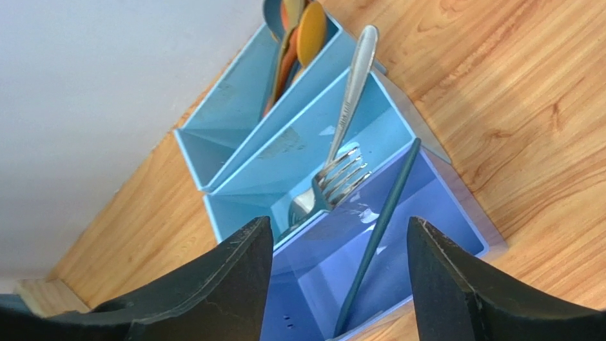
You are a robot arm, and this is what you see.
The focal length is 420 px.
Prompt: Depth reading at the spot at pixel (334,74)? Reply in plain English.
Response: The spot at pixel (334,74) sits about 0.311 meters away.

Prompt: I want to know how far the spot at pixel (334,74) is from the spot at pixel (482,339). Reply in plain English.
Response: They're about 0.264 meters apart.

Prompt: Work out whether the spot at pixel (482,339) or the spot at pixel (90,107) is the more distant one. Reply in plain English.
Response: The spot at pixel (90,107), I'd say.

Prompt: I'd like the distance from the camera to the spot at pixel (10,2). Reply in plain English.
Response: I'd say 0.348 meters.

Prompt: What depth would a depth sensor at the camera report for the spot at pixel (427,9)? Reply in plain English.
Response: About 0.335 meters.

Prompt: What depth would a depth sensor at the camera report for the spot at pixel (552,282)? Reply in plain English.
Response: It's roughly 0.241 meters from the lens.

